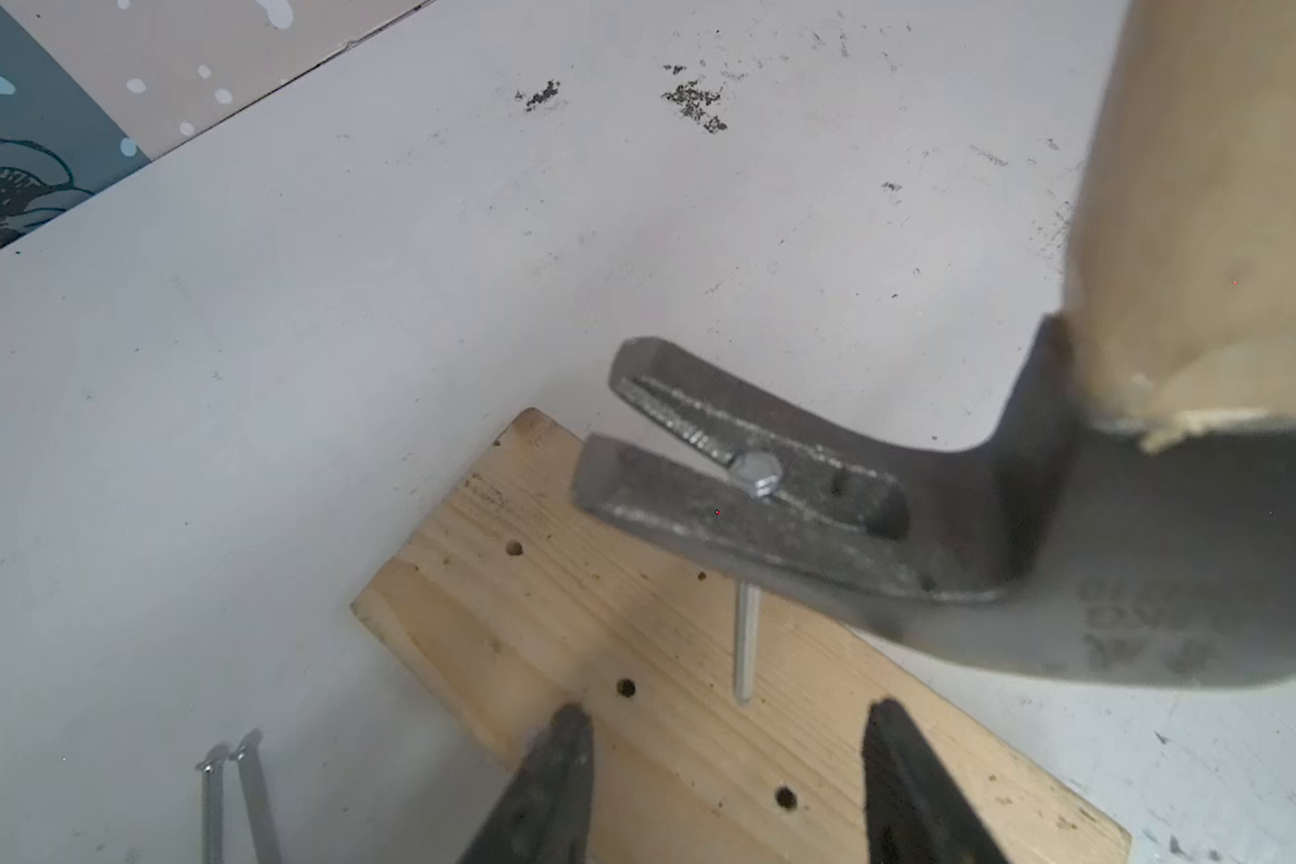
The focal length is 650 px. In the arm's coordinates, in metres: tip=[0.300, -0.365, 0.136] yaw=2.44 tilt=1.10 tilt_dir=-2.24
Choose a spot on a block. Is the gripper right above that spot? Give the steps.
Block: pixel (706, 817)
Spot straight below the gripper: (745, 785)
Error right in the image ~ -0.009 m
Error up in the image ~ -0.006 m
Image right, in the arm's axes = (cos(yaw), sin(yaw)) = (cos(2.44), sin(2.44)) = (-0.764, 0.645)
Image up, in the arm's axes = (-sin(yaw), cos(yaw)) = (-0.645, -0.764)
Move = error right * image right + error up * image up = -0.009 * (-0.764, 0.645) + (-0.006) * (-0.645, -0.764) = (0.011, -0.001) m
Goal = tip + move = (0.300, -0.365) + (0.011, -0.001) = (0.311, -0.366) m
Distance to move = sqrt(0.011**2 + (-0.001)**2) = 0.011 m
Lined up (within 0.02 m)? 0.011 < 0.02, so yes
